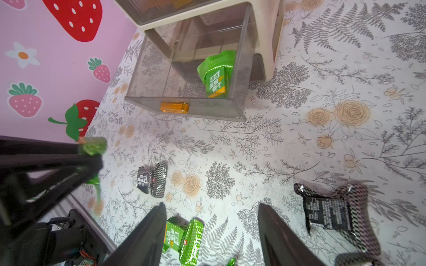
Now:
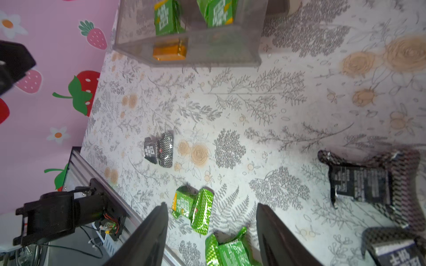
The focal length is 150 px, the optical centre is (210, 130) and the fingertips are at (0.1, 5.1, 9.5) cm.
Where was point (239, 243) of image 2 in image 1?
out of view
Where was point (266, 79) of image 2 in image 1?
[251, 121]
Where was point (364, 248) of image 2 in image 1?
out of view
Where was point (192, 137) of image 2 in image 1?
[185, 168]
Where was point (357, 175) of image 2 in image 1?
[324, 205]
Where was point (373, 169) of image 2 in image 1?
[335, 200]
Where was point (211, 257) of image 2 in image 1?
out of view
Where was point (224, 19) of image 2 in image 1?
[218, 86]
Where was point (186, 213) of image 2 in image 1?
[176, 246]
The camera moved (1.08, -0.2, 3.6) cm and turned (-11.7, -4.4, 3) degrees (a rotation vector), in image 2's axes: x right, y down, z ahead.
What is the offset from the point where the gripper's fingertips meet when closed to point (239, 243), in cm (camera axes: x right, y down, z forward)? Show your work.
In image 1: out of view, so can't triangulate
Estimated depth ≈ 20.7 cm
Right of the camera ≈ 4.1 cm
Down from the camera ≈ 14.6 cm
From the fingertips = (right, down, depth) - fingertips = (4.1, 14.6, 20.7) - (0.1, 5.1, 9.5) = (4.0, 9.5, 11.2) cm
Would closing now pinch that exact spot? no
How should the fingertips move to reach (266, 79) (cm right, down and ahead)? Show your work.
In image 1: (251, 121)
Lens distortion: small
With the camera's turn undone = (251, 121) rotated by (11.7, 4.4, -3) degrees = (264, 86)
Parallax in y = 86 - 79 = 7 px, too small to triangulate
Estimated depth ≈ 23.4 cm
Right of the camera ≈ 8.9 cm
Down from the camera ≈ -7.5 cm
From the fingertips = (right, down, depth) - fingertips = (8.9, -7.5, 23.4) - (0.1, 5.1, 9.5) = (8.8, -12.6, 13.9) cm
Would closing now pinch that exact spot? no
